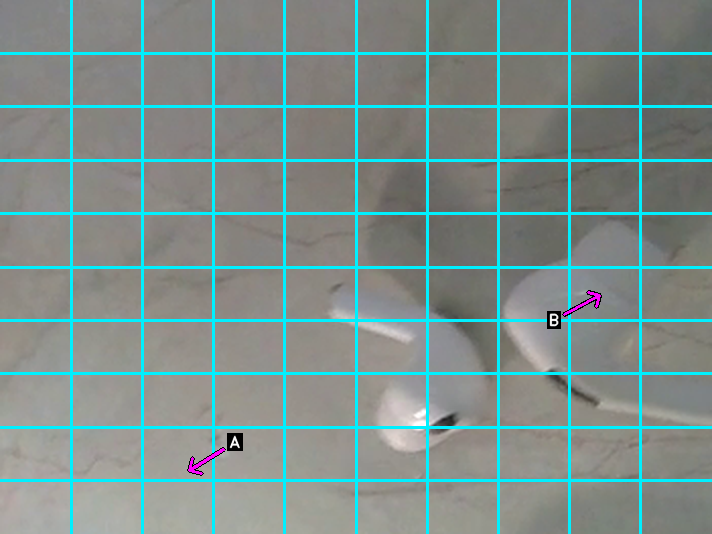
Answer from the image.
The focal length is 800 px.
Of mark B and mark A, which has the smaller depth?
mark B
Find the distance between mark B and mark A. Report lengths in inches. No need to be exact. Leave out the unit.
4
